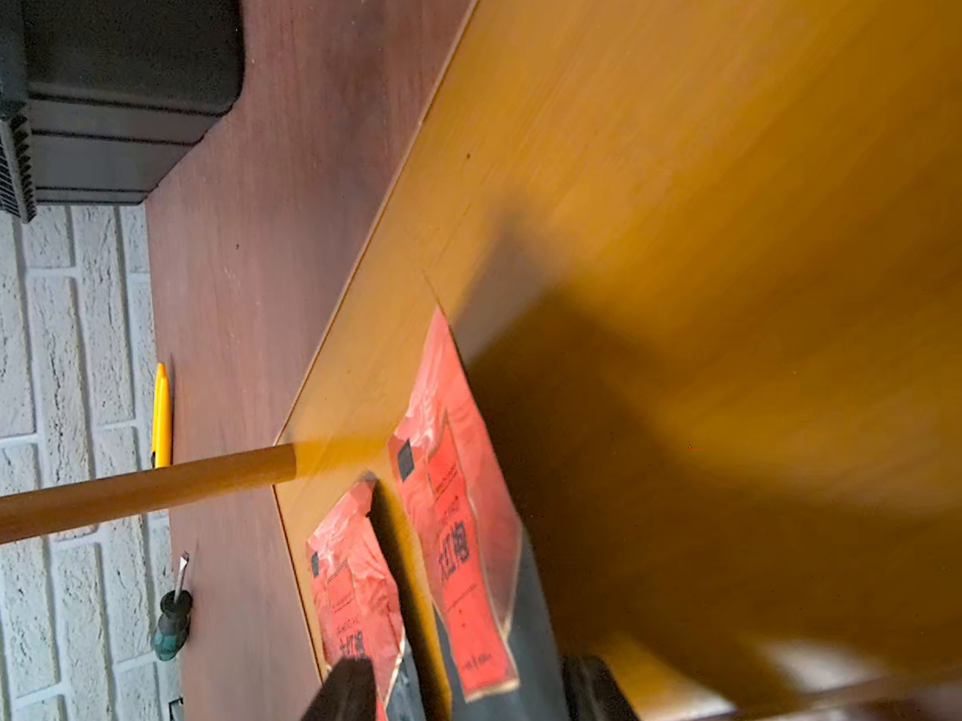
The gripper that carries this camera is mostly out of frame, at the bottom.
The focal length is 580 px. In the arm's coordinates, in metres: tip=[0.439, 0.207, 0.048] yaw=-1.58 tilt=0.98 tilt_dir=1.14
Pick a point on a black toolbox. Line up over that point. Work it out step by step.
Black toolbox: pixel (0, 2)
Going straight down, the gripper lands at: (519, 672)
Error right in the image ≈ -0.231 m
Error up in the image ≈ 0.164 m
Image right, in the arm's axes = (cos(yaw), sin(yaw)) = (cos(-1.58), sin(-1.58)) = (-0.009, -1.000)
Image up, in the arm's axes = (-sin(yaw), cos(yaw)) = (1.000, -0.009)
Move = error right × image right + error up × image up = -0.231 × (-0.009, -1.000) + 0.164 × (1.000, -0.009) = (0.166, 0.230) m
New position = tip + move = (0.439, 0.207) + (0.166, 0.230) = (0.605, 0.437) m
Length of the move = √(0.166² + 0.230²) = 0.284 m
Lined up before moving (within 0.02 m)? 0.284 ≥ 0.02, so no
